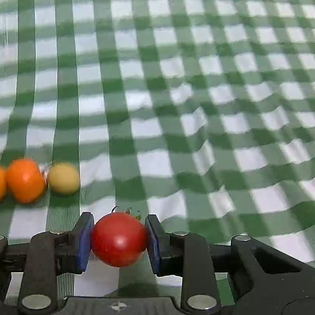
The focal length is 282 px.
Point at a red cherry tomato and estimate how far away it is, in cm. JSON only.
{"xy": [118, 238], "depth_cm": 12.0}
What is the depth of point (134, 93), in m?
0.362
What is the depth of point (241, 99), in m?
0.341
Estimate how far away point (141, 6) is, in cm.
40.2
